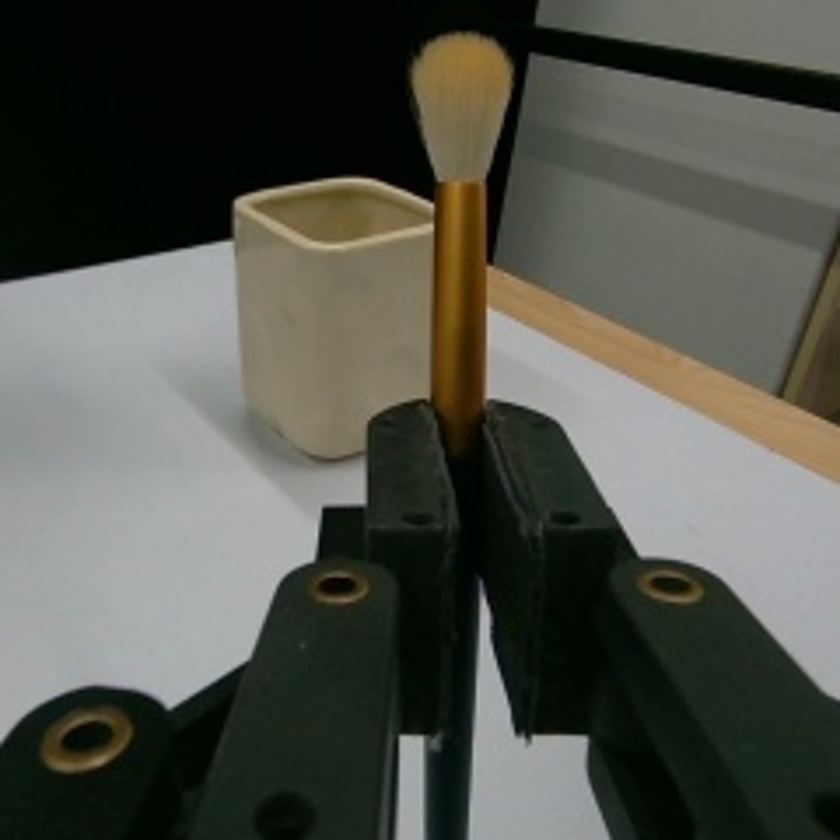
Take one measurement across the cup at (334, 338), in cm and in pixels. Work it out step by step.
True size ≈ 13.3 cm
Edge pixels: (334, 180), (334, 456)
Size in pixels = 456 - 180 = 276 px
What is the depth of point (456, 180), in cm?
8.3
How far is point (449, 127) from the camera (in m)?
0.08
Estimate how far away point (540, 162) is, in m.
1.66
